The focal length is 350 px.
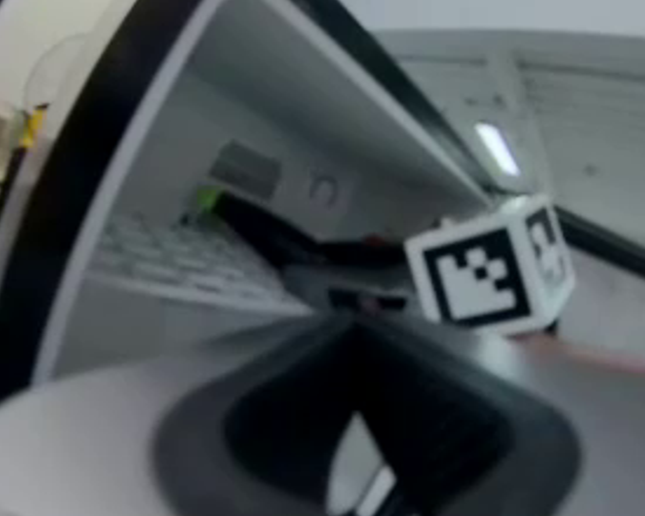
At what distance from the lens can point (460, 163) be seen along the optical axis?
11.86 inches

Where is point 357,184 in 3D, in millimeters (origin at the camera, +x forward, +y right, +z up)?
(507, 51, 106)

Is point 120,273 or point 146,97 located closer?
point 146,97

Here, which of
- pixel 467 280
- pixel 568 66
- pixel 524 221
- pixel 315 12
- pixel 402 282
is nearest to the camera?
pixel 315 12

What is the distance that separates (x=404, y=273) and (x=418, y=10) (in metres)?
2.33

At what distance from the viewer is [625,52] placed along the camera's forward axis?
3.905 feet

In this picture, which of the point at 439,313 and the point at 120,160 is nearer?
the point at 120,160

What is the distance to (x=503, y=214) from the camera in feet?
0.57

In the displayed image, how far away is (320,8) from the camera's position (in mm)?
143

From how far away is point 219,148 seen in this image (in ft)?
1.18

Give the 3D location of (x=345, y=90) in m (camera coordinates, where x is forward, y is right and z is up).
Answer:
(0.197, 0.014, 0.101)

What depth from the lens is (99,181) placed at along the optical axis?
0.12 m

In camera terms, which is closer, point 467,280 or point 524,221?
point 524,221

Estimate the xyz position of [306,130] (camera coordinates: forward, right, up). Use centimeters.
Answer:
(36.8, -1.9, 13.8)

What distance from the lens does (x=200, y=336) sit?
1.447ft

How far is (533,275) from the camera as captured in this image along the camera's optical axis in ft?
0.57

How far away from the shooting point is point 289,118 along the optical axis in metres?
0.34

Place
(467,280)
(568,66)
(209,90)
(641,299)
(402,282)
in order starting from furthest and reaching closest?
(568,66) > (641,299) > (209,90) > (402,282) > (467,280)

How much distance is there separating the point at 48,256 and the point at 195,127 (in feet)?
0.81

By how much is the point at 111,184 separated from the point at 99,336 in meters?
0.29

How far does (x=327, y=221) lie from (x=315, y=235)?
1.04 inches

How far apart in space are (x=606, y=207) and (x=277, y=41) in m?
5.19

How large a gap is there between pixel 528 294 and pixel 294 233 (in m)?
0.19
